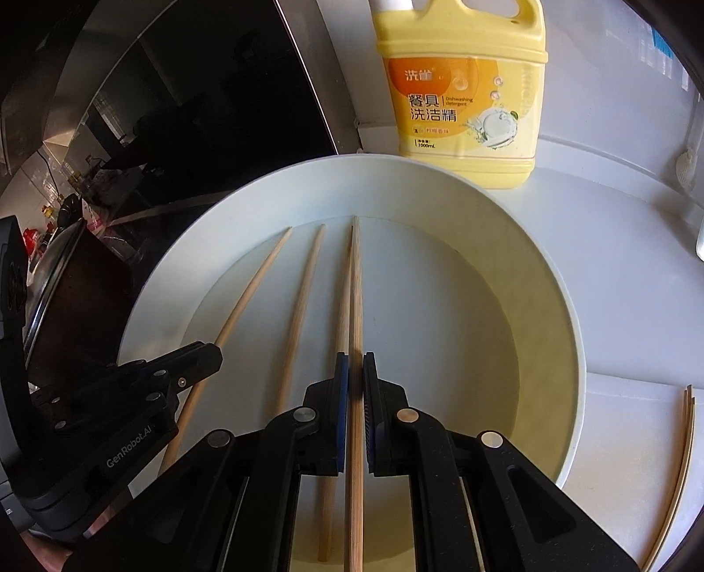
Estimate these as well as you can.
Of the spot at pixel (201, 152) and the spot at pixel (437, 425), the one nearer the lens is the spot at pixel (437, 425).
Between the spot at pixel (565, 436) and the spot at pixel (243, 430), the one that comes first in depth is the spot at pixel (565, 436).
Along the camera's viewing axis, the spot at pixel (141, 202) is 17 inches out.
